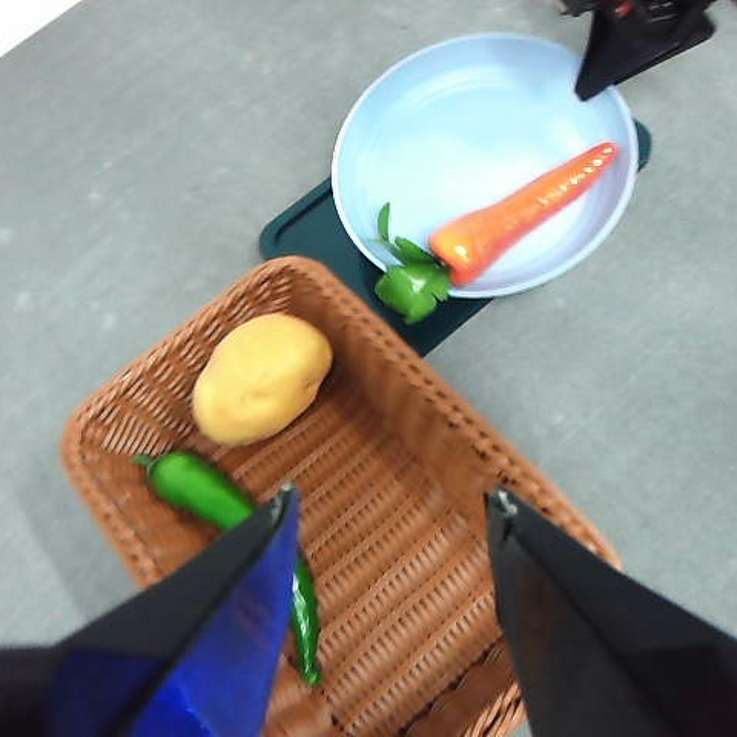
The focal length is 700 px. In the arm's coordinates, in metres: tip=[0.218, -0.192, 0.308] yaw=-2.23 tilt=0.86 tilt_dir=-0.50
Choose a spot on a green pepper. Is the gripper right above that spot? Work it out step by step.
Green pepper: pixel (220, 507)
Where the gripper would land: (494, 671)
Offset right in the image ≈ -0.148 m
Offset up in the image ≈ 0.089 m
Image right, in the arm's axes = (cos(yaw), sin(yaw)) = (cos(-2.23), sin(-2.23)) = (-0.612, -0.790)
Image up, in the arm's axes = (-sin(yaw), cos(yaw)) = (0.790, -0.612)
Move = offset right · image right + offset up · image up = -0.148 · (-0.612, -0.790) + 0.089 · (0.790, -0.612) = (0.161, 0.062) m
Goal = tip + move = (0.218, -0.192) + (0.161, 0.062) = (0.379, -0.130) m
Distance to move = √(0.161² + 0.062²) = 0.173 m
Lined up (within 0.02 m)? 0.173 ≥ 0.02, so no
